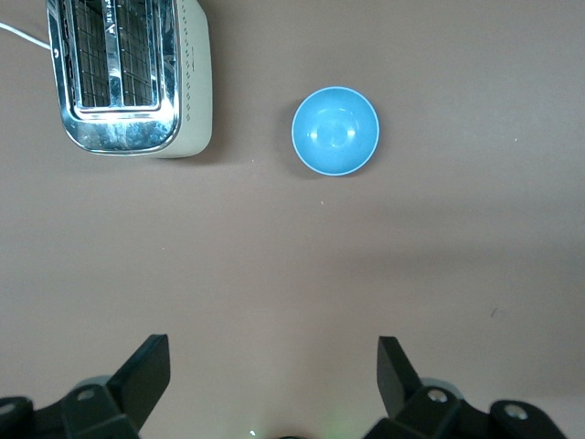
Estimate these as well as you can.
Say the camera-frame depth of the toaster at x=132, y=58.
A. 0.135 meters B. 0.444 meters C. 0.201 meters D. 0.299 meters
B
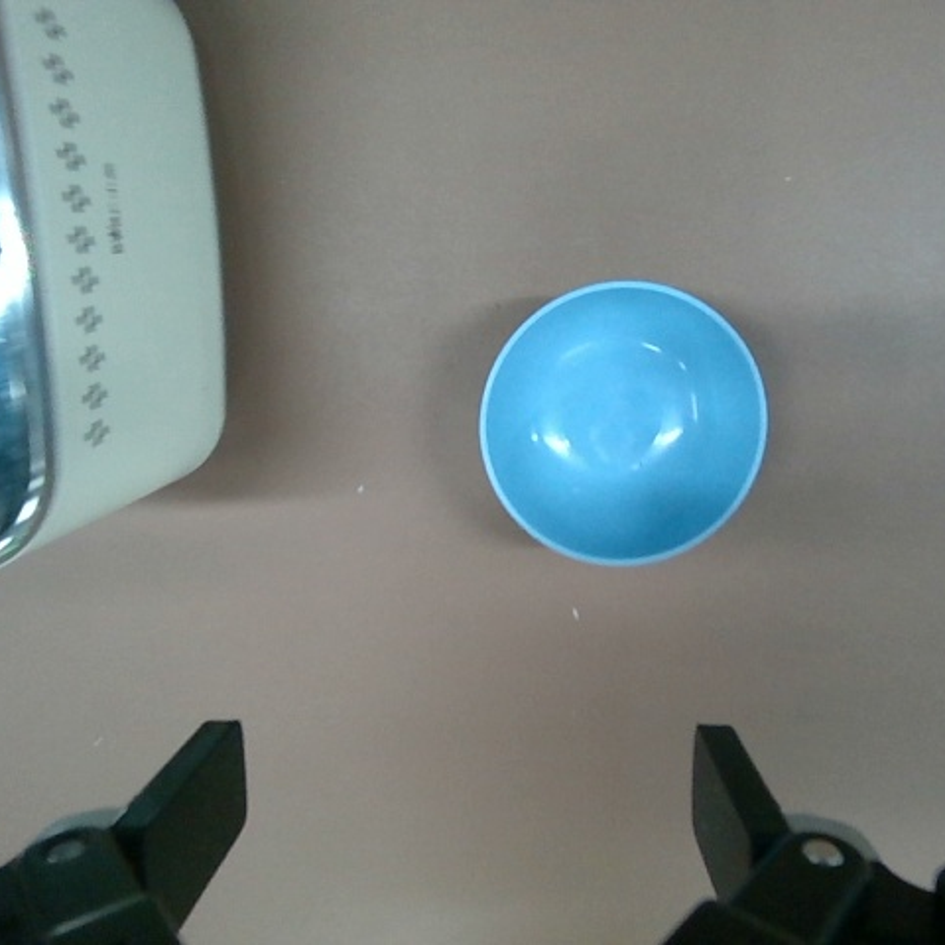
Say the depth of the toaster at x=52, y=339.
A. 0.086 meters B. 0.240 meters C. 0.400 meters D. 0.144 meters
B
